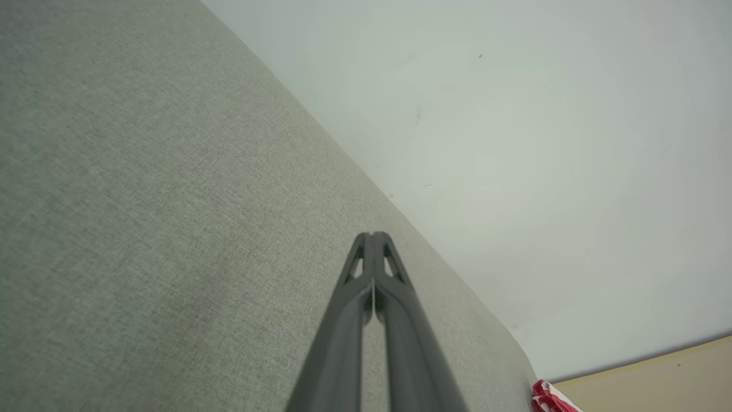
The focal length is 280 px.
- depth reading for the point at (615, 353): 89 centimetres.
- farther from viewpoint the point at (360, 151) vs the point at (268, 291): The point at (360, 151).
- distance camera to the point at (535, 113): 54 centimetres.
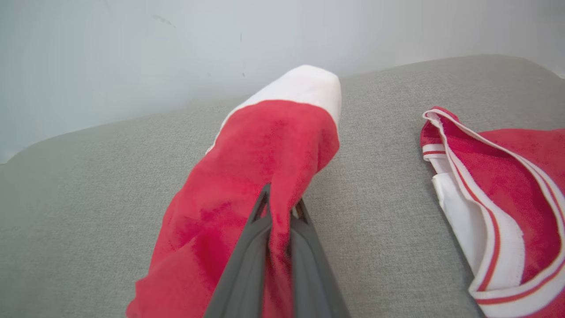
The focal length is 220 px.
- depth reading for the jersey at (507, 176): 16 centimetres.
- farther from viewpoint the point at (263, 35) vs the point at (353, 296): The point at (263, 35).
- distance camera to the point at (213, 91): 60 centimetres.
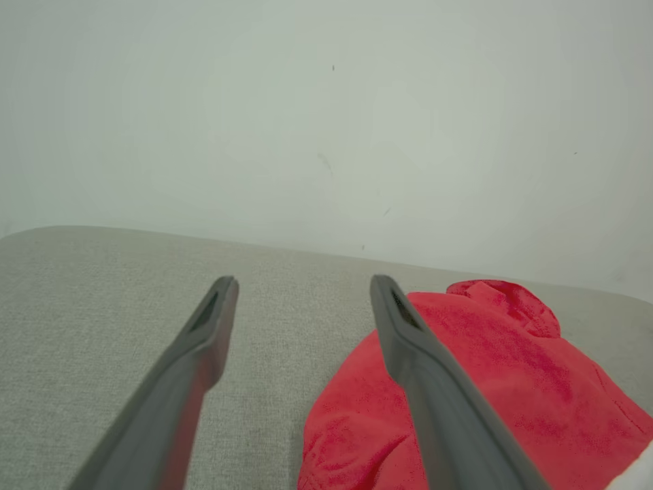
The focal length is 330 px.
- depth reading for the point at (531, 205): 71 centimetres.
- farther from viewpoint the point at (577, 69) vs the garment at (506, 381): The point at (577, 69).
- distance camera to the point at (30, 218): 60 centimetres.
